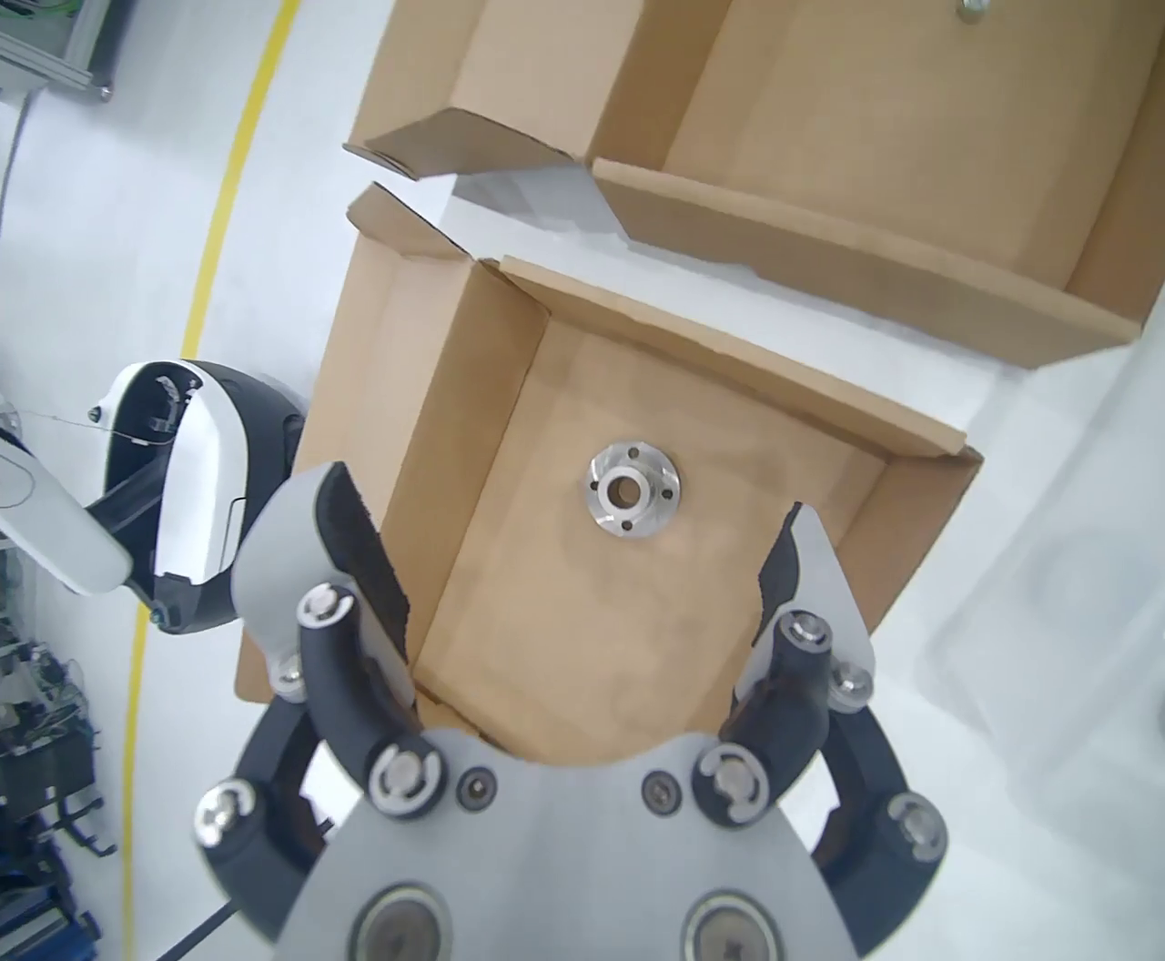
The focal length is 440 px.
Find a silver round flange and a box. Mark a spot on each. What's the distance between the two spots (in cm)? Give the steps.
Silver round flange: pixel (633, 481), depth: about 25.1 cm
Box: pixel (924, 168), depth: about 18.9 cm
Offset across the image: about 19.7 cm
Depth offset = 25.1 - 18.9 = 6.2 cm
Straight-line distance = sqrt(offset across the image^2 + depth offset^2) = sqrt(19.7^2 + 6.2^2) = 20.7 cm
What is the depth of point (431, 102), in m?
0.310
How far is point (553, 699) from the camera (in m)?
0.289
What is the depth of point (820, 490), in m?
0.217
